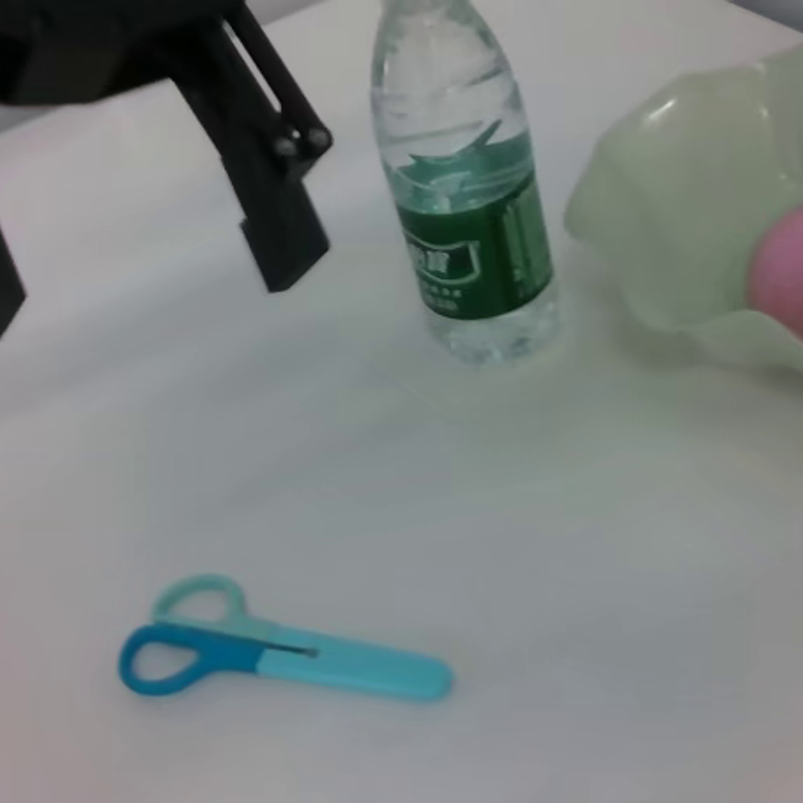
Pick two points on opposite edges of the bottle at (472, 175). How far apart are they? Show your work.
Actual size ≈ 5.6 cm
Edge pixels: (393, 191), (534, 163)
Apparent size = √((534 - 393)² + (191 - 163)²) = 144 px
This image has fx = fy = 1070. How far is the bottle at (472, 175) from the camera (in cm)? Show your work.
Depth = focal length · actual size / apparent size = 1070 · 5.6 / 144 = 41.6 cm
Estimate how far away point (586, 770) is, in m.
0.324
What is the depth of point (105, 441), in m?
0.488
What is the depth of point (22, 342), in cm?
56.2
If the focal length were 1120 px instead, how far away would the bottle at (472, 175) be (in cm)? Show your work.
Depth = focal length · actual size / apparent size = 1120 · 5.6 / 144 = 43.6 cm
